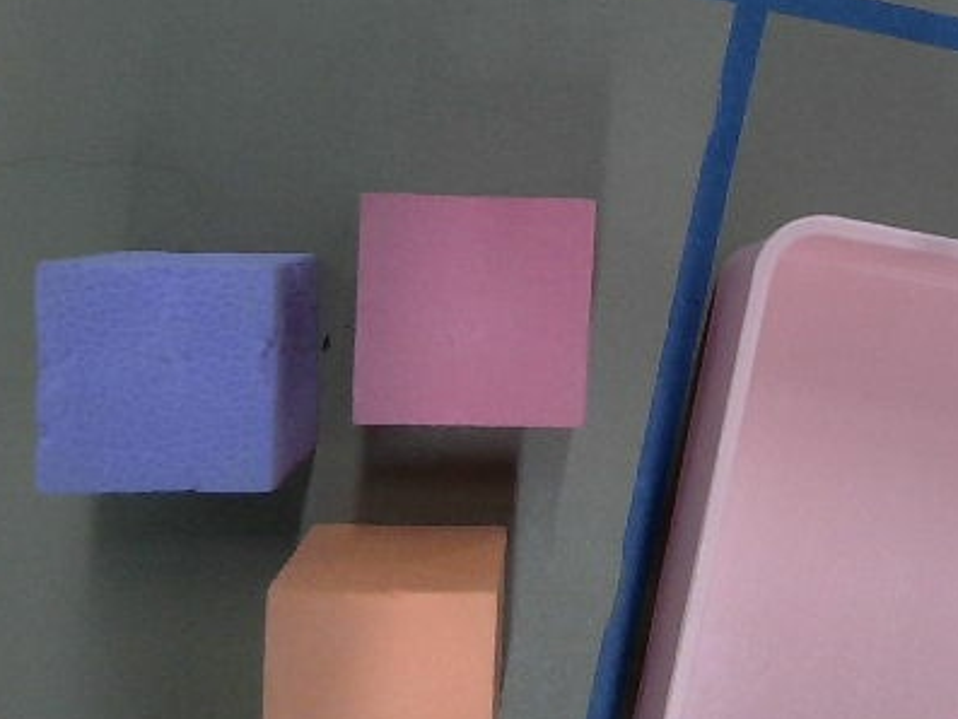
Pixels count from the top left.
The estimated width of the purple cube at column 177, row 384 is 0.073 meters.
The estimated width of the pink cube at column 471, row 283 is 0.059 meters.
